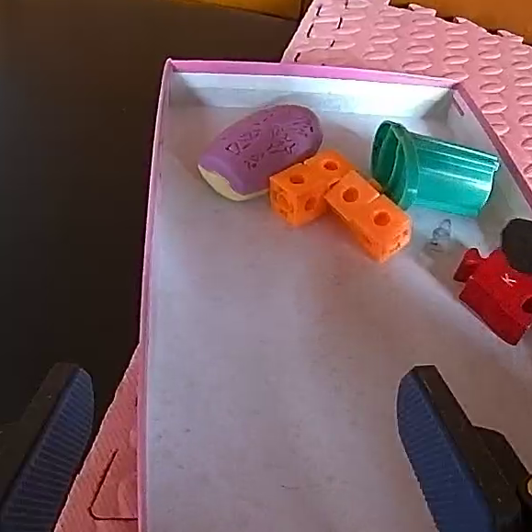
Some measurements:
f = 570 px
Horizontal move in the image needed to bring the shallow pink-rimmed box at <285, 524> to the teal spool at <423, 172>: right.
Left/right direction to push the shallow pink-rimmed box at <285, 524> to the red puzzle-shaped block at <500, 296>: right.
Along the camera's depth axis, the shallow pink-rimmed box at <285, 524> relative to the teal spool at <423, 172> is closer.
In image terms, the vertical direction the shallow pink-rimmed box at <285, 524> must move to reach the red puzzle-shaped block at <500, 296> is up.
